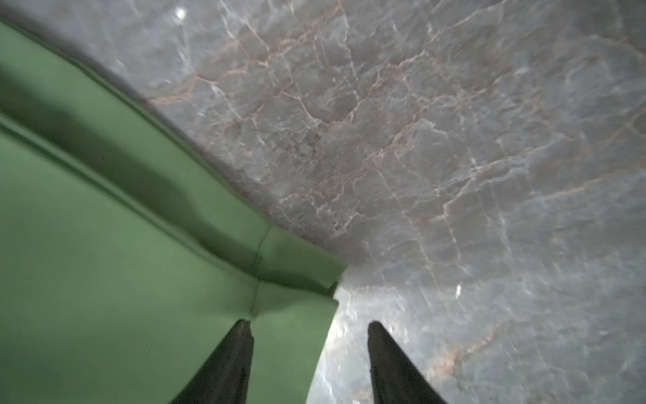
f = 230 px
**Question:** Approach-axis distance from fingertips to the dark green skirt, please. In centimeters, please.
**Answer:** 2.5

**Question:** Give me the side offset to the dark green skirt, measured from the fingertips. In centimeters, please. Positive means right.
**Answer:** -8.5

